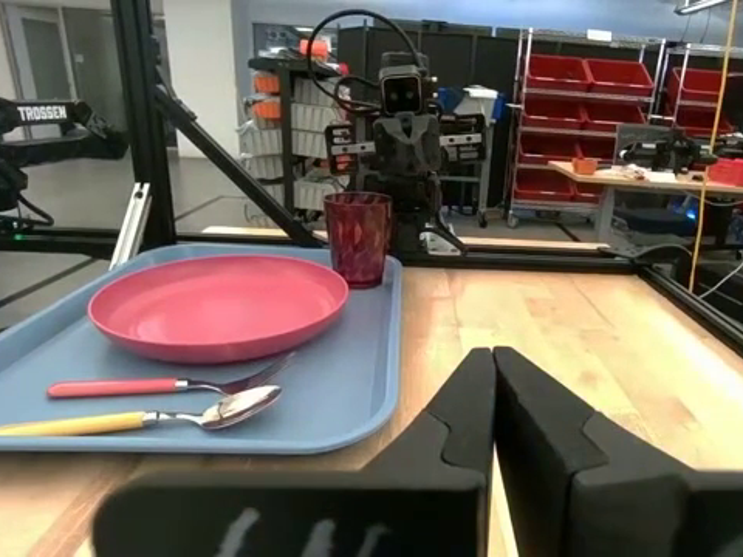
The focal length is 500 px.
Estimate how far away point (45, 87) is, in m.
4.44
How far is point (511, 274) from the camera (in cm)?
73.7
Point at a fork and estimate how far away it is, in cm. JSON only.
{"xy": [68, 389], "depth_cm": 38.4}
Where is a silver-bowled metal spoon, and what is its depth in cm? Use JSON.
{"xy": [243, 404], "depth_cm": 36.4}
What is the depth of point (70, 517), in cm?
28.0
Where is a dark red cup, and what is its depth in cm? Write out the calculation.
Position in the image: (356, 211)
Edges: (357, 192), (357, 287)
Apparent size = 287 - 192 = 95 px
True size ≈ 12.2 cm
Distance from the camera = focal length * true size / apparent size = 500 * 12.2 / 95 = 64.2 cm
